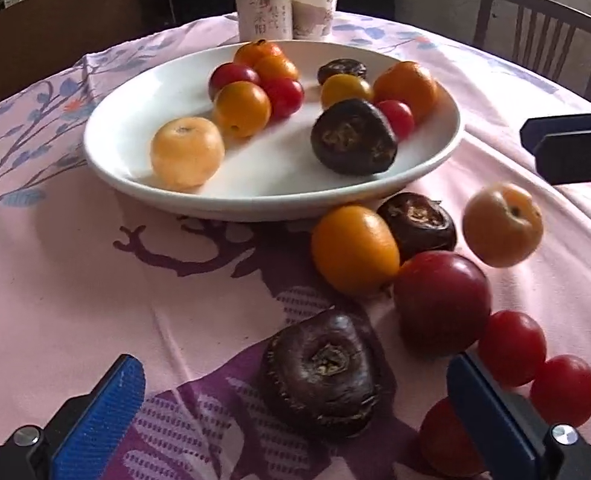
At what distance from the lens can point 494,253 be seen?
0.151 meters

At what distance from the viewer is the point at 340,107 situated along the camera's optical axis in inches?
7.54

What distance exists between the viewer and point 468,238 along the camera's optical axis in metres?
0.161

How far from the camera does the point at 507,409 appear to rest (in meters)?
0.074

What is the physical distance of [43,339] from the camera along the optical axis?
14.0 cm

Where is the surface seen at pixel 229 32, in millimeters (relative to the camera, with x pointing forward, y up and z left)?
(487, 311, 98)

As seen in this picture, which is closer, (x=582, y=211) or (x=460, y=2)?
(x=582, y=211)

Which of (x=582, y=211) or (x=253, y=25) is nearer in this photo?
(x=582, y=211)

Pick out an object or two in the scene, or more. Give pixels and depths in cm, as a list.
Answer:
- dark brown fruit (322, 383): 10.9 cm

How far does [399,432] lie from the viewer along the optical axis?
4.59 inches

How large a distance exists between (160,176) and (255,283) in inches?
3.08

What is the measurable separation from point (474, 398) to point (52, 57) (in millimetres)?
1163

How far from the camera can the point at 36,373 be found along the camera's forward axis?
0.128m

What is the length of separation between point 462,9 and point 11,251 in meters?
1.645

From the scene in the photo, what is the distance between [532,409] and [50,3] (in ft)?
3.930

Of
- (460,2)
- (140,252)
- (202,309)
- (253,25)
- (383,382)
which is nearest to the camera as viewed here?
(383,382)

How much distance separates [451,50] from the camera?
1.269 feet

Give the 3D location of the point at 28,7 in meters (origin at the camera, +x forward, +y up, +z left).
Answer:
(0.667, 0.649, 0.726)
